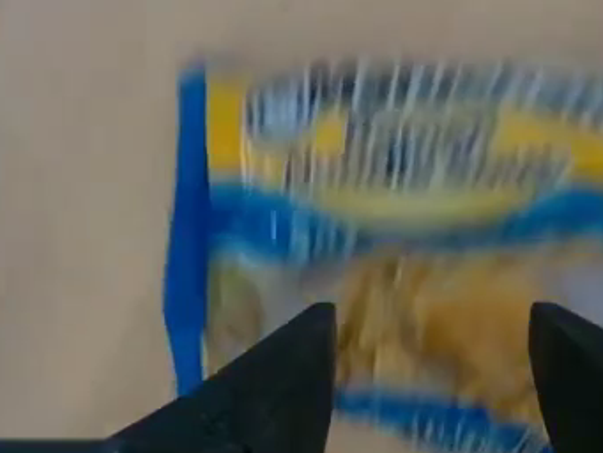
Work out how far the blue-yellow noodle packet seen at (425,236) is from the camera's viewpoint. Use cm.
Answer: 16.3 cm
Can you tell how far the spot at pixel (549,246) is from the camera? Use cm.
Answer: 15.8 cm
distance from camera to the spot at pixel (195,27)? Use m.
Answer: 0.190 m
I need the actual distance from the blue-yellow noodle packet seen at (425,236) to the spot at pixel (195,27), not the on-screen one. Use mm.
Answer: 100 mm
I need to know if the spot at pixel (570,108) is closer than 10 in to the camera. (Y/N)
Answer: Y
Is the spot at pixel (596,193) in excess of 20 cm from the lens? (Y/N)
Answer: N
